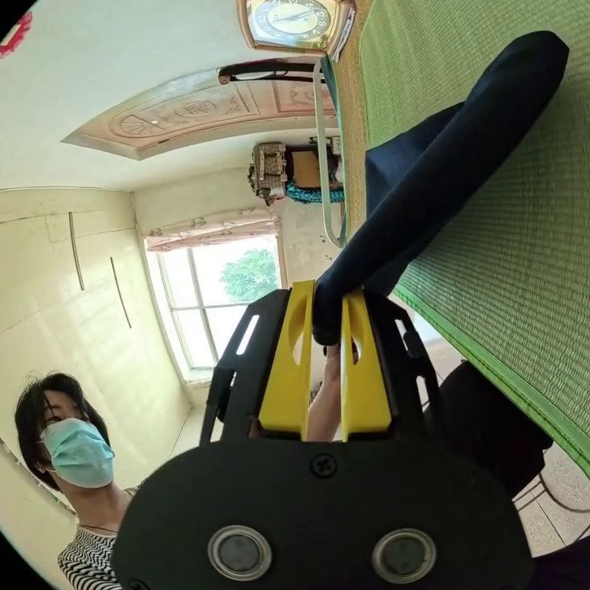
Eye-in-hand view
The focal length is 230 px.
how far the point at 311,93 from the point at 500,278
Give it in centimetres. 209.6
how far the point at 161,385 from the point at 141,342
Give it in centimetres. 103.4
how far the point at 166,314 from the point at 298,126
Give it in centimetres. 426.5
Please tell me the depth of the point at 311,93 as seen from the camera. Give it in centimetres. 149.3
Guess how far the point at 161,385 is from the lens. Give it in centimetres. 420.8
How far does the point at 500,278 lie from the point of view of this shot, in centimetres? 22.3
